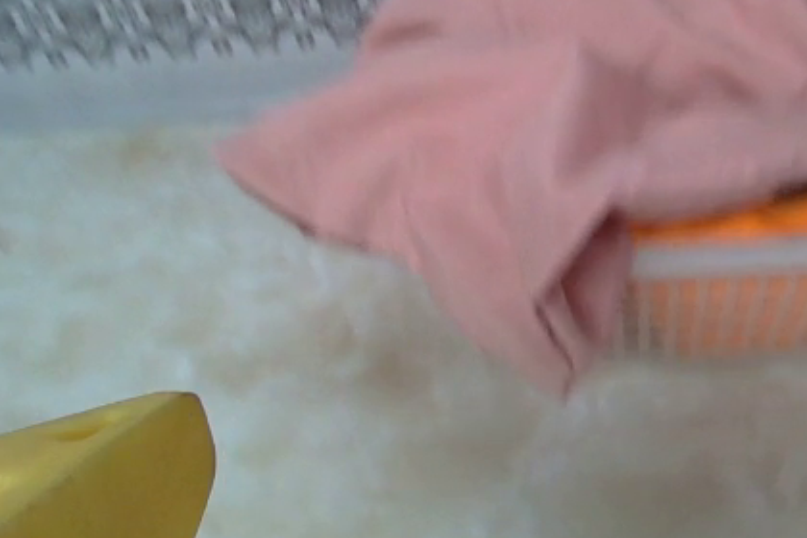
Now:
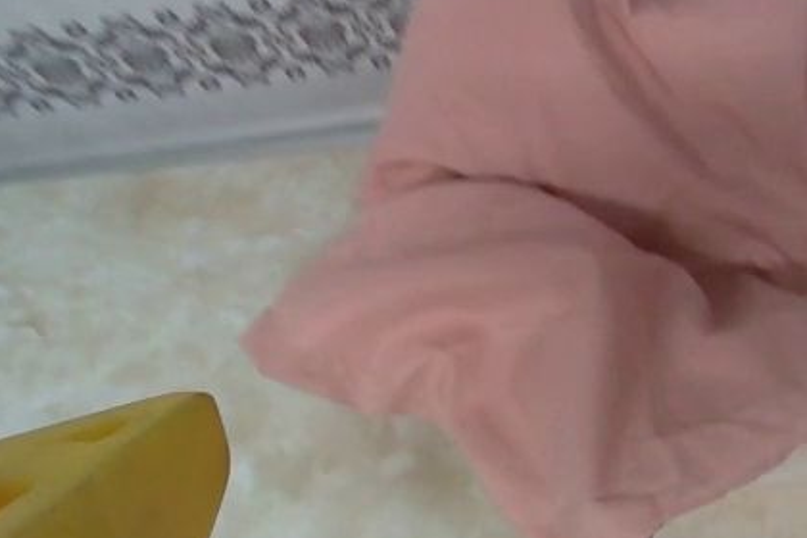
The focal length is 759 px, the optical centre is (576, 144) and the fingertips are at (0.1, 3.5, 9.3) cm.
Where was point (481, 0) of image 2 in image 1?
out of view
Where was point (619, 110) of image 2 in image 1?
out of view
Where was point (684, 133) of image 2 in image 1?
[672, 0]
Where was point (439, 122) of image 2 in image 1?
out of view
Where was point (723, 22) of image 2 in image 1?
out of view
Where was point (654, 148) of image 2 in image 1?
[642, 6]
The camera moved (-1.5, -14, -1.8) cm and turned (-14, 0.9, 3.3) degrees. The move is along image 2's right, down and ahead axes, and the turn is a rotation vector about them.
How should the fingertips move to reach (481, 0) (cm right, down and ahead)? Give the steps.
Same point in image 1: out of view, so can't triangulate
Depth by eye ~ 33.4 cm
Right of the camera = (x - centre x) * depth / focal length = (481 - 576) * 33.4 / 759 = -4.2 cm
Down from the camera = (y - centre y) * depth / focal length = (0 - 144) * 33.4 / 759 = -6.3 cm
From the fingertips = (right, down, depth) - fingertips = (-4.2, -6.3, 33.4) - (0.1, 3.5, 9.3) = (-4.3, -9.8, 24.1) cm
Is that point where the fingertips would close? no
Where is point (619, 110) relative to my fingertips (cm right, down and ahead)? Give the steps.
Same point in image 1: out of view, so can't triangulate
Depth by eye ~ 31.6 cm
Right of the camera = (x - centre x) * depth / focal length = (619 - 576) * 31.6 / 759 = 1.8 cm
Down from the camera = (y - centre y) * depth / focal length = (110 - 144) * 31.6 / 759 = -1.4 cm
From the fingertips = (right, down, depth) - fingertips = (1.8, -1.4, 31.6) - (0.1, 3.5, 9.3) = (1.7, -4.9, 22.3) cm
Is that point where the fingertips would close? no
